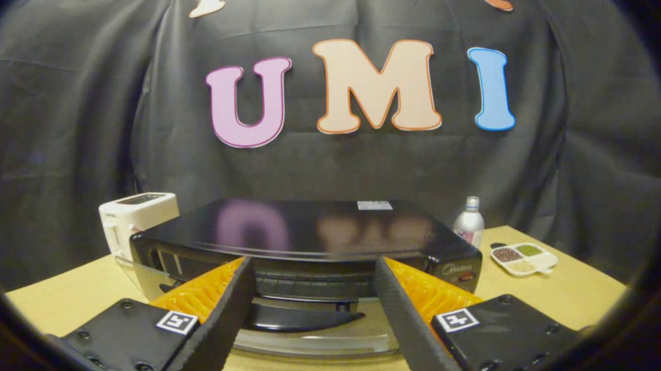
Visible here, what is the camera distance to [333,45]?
582 mm

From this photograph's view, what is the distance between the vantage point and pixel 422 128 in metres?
0.617

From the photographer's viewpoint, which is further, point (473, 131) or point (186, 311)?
point (473, 131)

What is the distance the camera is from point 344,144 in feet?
2.122

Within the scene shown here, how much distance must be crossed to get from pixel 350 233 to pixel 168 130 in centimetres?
81.4

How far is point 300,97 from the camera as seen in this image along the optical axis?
0.631m

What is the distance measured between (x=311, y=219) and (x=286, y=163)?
42.1cm

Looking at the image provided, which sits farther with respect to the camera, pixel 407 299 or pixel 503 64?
pixel 503 64

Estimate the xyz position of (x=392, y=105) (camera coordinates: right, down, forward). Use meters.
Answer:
(0.170, -0.244, 0.609)

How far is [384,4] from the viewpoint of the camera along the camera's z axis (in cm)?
54.7

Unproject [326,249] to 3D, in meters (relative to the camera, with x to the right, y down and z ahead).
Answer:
(-0.003, 0.063, 0.200)

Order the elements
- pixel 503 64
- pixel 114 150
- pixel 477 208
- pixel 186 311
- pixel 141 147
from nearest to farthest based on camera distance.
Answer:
pixel 186 311, pixel 477 208, pixel 503 64, pixel 114 150, pixel 141 147

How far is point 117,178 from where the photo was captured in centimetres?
66.4

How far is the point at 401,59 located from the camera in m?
0.576

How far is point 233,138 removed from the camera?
69.0cm

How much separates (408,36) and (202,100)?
698 millimetres

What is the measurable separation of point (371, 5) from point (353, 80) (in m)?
0.329

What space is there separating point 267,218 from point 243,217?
3.1cm

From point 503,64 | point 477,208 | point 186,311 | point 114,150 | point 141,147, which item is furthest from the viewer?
point 141,147

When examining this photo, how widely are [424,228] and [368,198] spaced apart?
433 mm

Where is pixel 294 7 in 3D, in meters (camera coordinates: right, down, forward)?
(-0.112, -0.660, 0.583)

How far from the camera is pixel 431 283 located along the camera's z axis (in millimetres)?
109

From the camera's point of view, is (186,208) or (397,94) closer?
(397,94)
